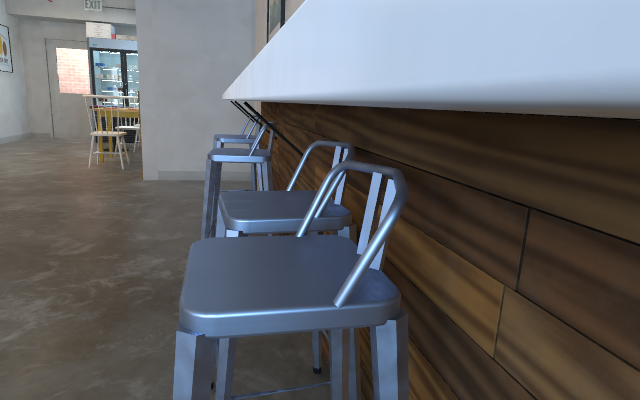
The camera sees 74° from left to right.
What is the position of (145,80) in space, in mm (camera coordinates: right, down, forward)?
(-1915, -1312, 4663)

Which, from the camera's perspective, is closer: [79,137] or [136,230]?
[136,230]

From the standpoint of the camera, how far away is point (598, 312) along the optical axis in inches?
17.79

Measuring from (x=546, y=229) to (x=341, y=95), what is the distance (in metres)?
0.481

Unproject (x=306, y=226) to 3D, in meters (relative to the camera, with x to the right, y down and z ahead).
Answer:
(-0.027, 0.054, 0.863)

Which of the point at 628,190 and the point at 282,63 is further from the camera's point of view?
the point at 628,190

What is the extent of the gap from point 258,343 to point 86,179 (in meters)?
3.965

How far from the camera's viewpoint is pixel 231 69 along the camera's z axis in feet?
15.875

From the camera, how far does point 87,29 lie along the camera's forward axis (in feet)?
25.896

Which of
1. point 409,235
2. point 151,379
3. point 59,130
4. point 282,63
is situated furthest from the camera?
point 59,130

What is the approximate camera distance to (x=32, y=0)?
25.335ft

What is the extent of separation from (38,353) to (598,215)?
5.988ft

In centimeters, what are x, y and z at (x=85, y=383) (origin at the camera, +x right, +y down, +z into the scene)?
(-78.3, 61.2, 141.8)

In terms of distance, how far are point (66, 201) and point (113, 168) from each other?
6.237ft

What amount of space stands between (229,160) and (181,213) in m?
1.643

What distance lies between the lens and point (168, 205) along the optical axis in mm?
3799

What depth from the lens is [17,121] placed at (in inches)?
318.79

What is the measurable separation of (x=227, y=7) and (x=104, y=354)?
411.9cm

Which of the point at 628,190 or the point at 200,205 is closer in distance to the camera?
the point at 628,190

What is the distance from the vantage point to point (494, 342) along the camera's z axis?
2.038 ft

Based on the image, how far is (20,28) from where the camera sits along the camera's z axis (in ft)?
26.963

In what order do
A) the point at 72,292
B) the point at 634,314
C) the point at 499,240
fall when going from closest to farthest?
1. the point at 634,314
2. the point at 499,240
3. the point at 72,292

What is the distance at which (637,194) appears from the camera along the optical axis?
40.8cm
